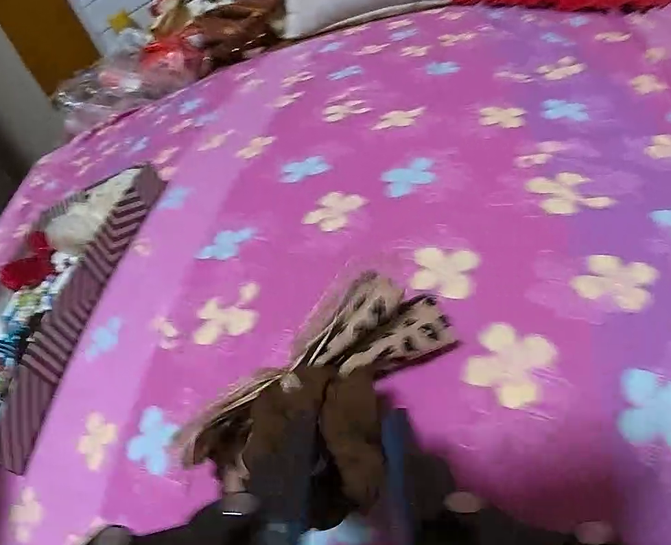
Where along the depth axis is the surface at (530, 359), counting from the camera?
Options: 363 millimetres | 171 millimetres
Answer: 171 millimetres
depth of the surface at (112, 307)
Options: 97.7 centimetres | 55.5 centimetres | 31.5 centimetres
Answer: 31.5 centimetres
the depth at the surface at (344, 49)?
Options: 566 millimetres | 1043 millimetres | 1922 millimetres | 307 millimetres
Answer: 566 millimetres
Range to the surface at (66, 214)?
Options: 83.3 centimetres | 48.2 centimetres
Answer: 48.2 centimetres
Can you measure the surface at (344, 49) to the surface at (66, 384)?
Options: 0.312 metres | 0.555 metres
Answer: 0.555 metres
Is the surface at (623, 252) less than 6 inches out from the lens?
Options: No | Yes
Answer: No
